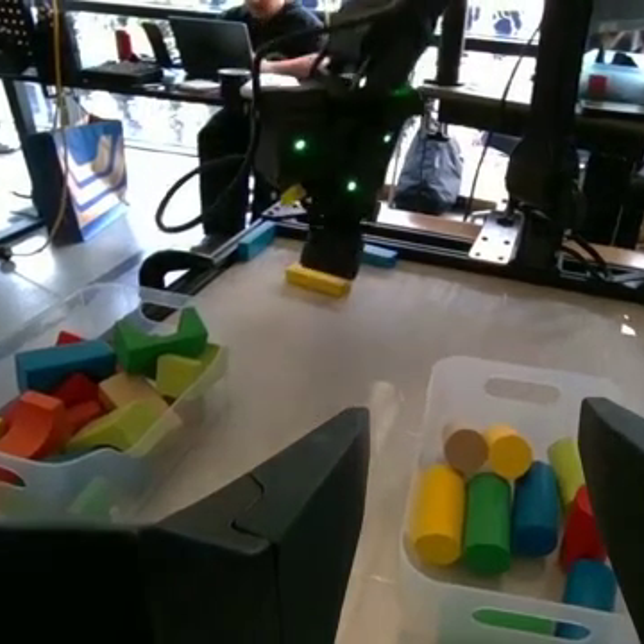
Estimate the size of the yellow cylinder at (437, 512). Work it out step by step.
Real size ≈ 6.4 cm
Opposite edges: (433, 564), (441, 466)
Size in the image = √((441 - 433)² + (564 - 466)²) = 98 px
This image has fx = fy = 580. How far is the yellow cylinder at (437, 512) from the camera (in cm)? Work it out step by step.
Distance from the camera = focal length · real size / size in the image = 580 · 6.4 / 98 = 37.9 cm
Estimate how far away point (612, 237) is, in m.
1.003
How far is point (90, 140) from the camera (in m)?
2.755
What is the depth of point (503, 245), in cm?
77.5
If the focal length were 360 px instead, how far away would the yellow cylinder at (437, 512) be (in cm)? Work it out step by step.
Distance from the camera = focal length · real size / size in the image = 360 · 6.4 / 98 = 23.5 cm
